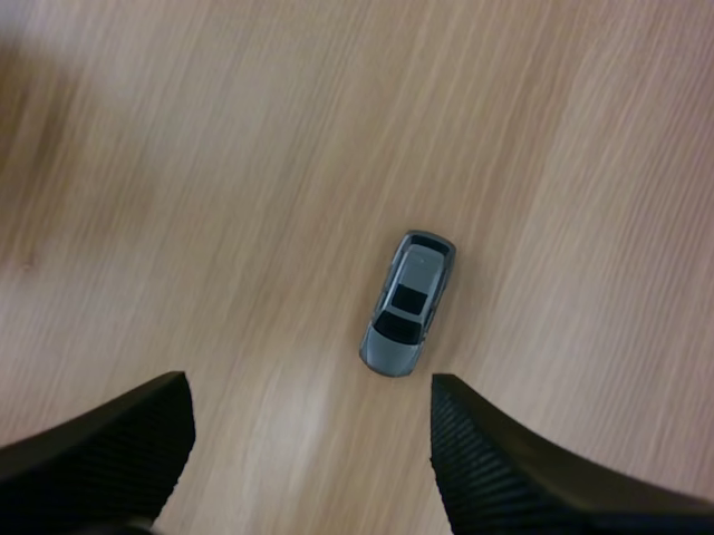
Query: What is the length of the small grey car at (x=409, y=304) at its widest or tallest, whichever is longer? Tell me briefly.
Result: At full length, the small grey car at (x=409, y=304) measures close to 0.069 m.
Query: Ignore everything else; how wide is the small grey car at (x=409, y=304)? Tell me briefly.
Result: To fit around the small grey car at (x=409, y=304), the fingers should spread 0.025 m.
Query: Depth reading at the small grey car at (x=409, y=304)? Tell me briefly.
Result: The small grey car at (x=409, y=304) lies at roughly 0.192 m from the camera.
